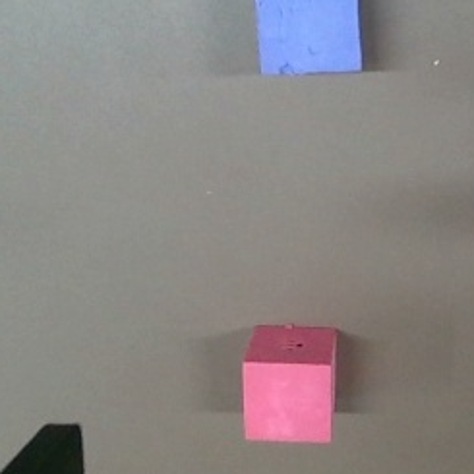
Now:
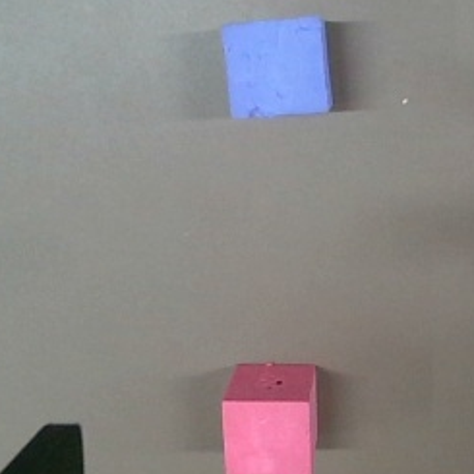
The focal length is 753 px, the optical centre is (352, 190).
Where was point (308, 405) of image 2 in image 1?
[329, 368]
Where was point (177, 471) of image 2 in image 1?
[193, 430]
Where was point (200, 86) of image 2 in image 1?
[226, 41]
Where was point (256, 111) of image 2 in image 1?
[286, 67]
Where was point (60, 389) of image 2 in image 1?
[78, 346]
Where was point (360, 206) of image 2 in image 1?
[387, 168]
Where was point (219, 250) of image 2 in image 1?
[242, 210]
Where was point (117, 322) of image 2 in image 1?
[136, 280]
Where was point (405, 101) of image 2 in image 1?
[436, 63]
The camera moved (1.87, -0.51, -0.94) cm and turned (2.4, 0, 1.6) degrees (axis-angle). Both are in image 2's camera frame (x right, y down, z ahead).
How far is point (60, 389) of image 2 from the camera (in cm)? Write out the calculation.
Match in image 1: (78, 346)
Lens distortion: small
Corrected for the turn = (78, 346) rotated by (-2.4, 0, -1.6) degrees = (80, 387)
Parallax in x = 80 - 60 = 20 px
Pixels from centre = 80 - 352 = -272 px
Depth = (focal length · move right - pixels from centre · move ahead) / parallax = (753 · 1.87 - (-272) · (-0.94)) / 20 = (1408.11 - 255.68) / 20 = 1152.43 / 20 = 57.6 cm
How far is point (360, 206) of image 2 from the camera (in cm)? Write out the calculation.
Match in image 1: (387, 168)
Lens distortion: small
Corrected for the turn = (387, 168) rotated by (-2.4, 0, -1.6) degrees = (387, 199)
Parallax in x = 387 - 360 = 27 px
Pixels from centre = 387 - 352 = 35 px
Depth = (focal length · move right - pixels from centre · move ahead) / parallax = (753 · 1.87 - 35 · (-0.94)) / 27 = (1408.11 - (-32.9)) / 27 = 1441.01 / 27 = 53.4 cm
